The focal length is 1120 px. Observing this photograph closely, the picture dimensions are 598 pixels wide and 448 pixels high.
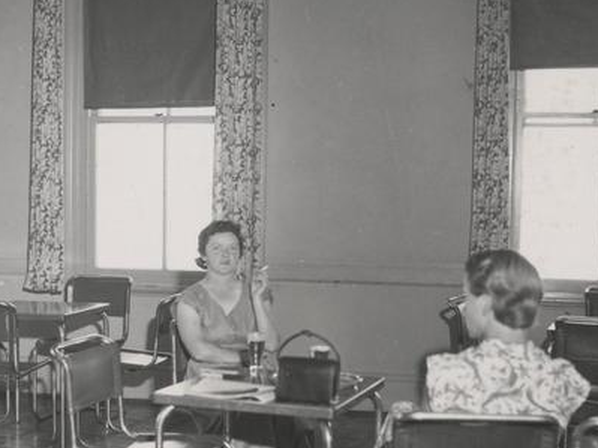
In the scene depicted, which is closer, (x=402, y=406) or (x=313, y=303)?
(x=402, y=406)

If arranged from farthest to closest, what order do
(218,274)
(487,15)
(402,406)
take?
(487,15)
(218,274)
(402,406)

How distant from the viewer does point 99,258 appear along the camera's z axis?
7865 millimetres

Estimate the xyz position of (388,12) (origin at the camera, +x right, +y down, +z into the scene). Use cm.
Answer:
(58, -135, 725)

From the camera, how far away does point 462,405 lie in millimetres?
3092

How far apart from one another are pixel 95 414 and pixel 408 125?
2745mm

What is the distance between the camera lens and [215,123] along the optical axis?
23.9 ft

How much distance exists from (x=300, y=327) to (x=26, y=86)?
2.56 m

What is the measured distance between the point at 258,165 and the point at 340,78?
778mm

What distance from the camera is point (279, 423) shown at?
14.5ft

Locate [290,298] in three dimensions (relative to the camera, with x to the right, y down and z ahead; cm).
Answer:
(-6, 50, 741)

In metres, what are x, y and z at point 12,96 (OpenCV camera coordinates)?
(-2.01, -0.90, 7.81)

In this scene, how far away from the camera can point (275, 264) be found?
7.44 m

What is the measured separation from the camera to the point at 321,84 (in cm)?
735

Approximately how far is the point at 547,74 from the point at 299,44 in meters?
1.60

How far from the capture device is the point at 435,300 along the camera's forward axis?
7.19 m

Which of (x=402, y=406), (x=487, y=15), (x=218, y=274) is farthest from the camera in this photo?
(x=487, y=15)

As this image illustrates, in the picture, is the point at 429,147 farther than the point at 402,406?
Yes

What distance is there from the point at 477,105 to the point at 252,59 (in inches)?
57.6

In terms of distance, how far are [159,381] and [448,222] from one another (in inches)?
85.7

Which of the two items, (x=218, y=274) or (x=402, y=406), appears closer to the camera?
(x=402, y=406)

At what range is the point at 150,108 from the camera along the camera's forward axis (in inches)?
303

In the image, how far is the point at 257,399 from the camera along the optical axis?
3545mm
